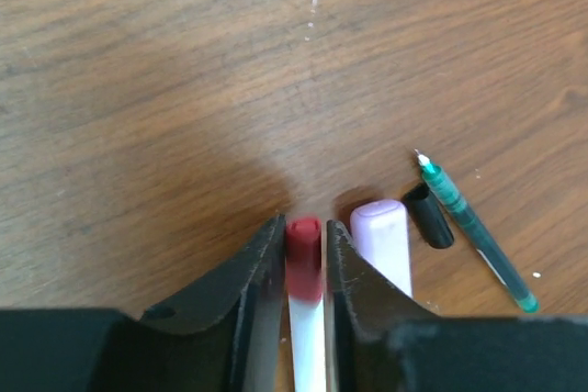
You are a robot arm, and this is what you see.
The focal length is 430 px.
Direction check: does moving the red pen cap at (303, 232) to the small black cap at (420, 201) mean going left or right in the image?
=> Right
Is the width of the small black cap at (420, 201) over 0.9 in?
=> No
